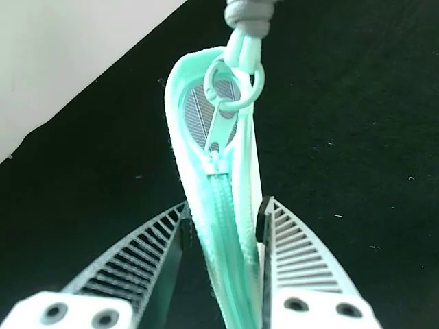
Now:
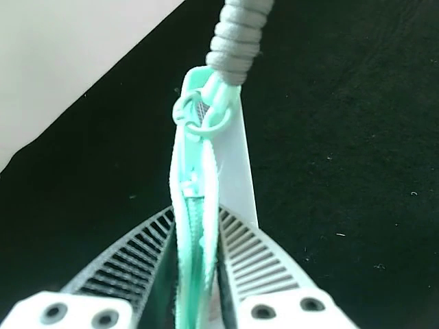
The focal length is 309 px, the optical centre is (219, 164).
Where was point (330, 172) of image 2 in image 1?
[331, 157]
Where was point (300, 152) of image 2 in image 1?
[302, 138]
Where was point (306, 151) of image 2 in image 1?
[308, 136]
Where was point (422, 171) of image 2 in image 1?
[420, 157]
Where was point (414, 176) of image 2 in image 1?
[412, 162]
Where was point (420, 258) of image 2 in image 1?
[415, 239]
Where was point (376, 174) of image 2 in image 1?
[375, 159]
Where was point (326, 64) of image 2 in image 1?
[330, 54]
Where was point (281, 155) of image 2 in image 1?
[284, 141]
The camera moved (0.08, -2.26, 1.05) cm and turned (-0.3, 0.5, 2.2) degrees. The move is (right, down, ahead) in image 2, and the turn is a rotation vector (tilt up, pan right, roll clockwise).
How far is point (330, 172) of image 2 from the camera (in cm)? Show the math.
Same point in image 1: (331, 157)
Lens distortion: small
Without the rotation = (331, 157) rotated by (0.3, -0.5, -2.2) degrees = (328, 151)
Disparity in y = 151 - 172 = -21 px
Pixels from centre = 151 - 164 = -13 px
Depth = (focal length * move down - pixels from centre * move ahead) / disparity = (309 * (-2.26) - (-13) * 1.05) / (-21) = (-698.34 - (-13.65)) / (-21) = -684.69 / (-21) = 32.6 cm
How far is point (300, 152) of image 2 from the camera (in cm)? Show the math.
Same point in image 1: (302, 138)
Lens distortion: small
Without the rotation = (302, 138) rotated by (0.3, -0.5, -2.2) degrees = (298, 133)
Disparity in y = 133 - 152 = -19 px
Pixels from centre = 133 - 164 = -31 px
Depth = (focal length * move down - pixels from centre * move ahead) / disparity = (309 * (-2.26) - (-31) * 1.05) / (-19) = (-698.34 - (-32.55)) / (-19) = -665.79 / (-19) = 35.0 cm
